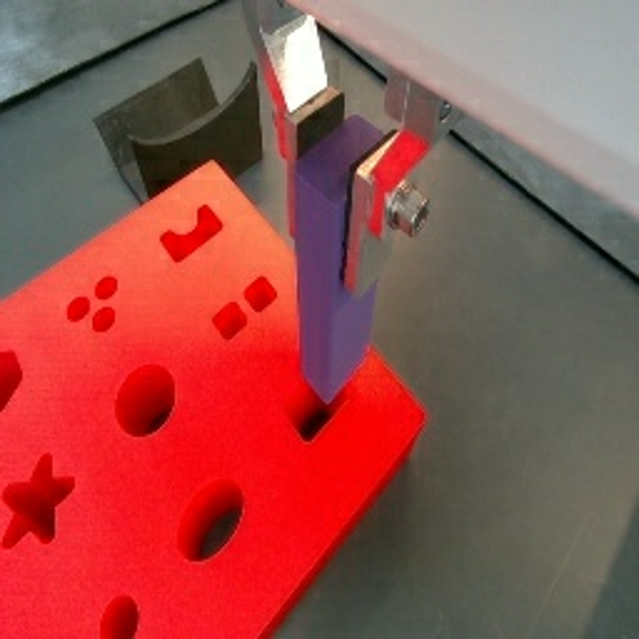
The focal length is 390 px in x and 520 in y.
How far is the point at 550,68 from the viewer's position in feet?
0.198

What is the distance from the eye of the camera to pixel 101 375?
23.5cm

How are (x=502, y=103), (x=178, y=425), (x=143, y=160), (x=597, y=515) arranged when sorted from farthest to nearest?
(x=143, y=160)
(x=597, y=515)
(x=178, y=425)
(x=502, y=103)

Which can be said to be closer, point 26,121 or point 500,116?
point 500,116

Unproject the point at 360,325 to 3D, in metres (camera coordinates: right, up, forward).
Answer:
(0.022, -0.001, 0.178)

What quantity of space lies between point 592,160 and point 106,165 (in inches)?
16.61

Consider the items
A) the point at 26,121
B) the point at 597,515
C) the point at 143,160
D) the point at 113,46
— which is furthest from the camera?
the point at 113,46

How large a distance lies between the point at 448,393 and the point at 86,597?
0.241 m

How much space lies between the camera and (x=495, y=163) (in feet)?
1.284

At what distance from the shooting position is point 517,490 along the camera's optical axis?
261mm

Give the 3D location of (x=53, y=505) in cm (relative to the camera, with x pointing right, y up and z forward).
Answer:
(-14.9, -7.9, 22.3)

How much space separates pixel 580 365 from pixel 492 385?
0.074m

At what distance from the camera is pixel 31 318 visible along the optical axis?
0.251 meters

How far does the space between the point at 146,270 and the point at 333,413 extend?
0.148 m

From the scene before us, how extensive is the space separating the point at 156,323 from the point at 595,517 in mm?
302

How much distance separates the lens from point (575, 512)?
25.5cm

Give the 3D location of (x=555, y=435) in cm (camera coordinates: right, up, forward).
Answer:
(17.4, -6.1, 27.7)

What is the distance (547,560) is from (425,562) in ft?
0.255

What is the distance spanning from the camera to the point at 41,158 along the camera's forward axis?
390 millimetres

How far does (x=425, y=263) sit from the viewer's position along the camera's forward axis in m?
0.342

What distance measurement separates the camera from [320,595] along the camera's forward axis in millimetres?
232

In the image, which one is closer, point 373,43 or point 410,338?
point 373,43

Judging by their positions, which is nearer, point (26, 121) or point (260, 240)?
point (260, 240)
